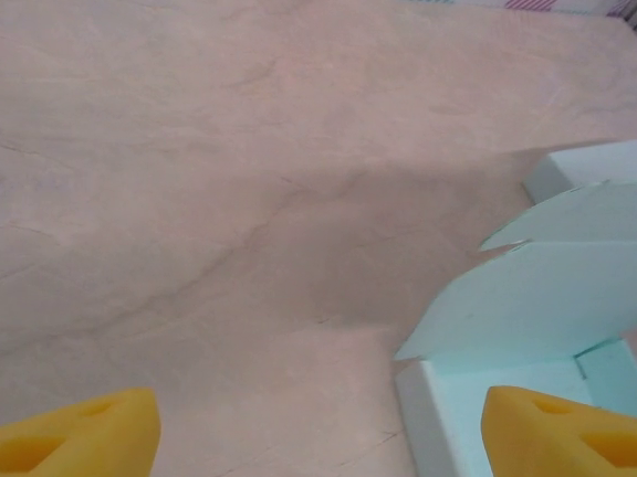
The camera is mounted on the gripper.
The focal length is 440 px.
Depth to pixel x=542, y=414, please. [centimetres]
7.5 centimetres
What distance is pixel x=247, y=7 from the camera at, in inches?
17.2 inches
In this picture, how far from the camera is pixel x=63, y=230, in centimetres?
27.0 centimetres
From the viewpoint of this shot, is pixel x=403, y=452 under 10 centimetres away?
Nope
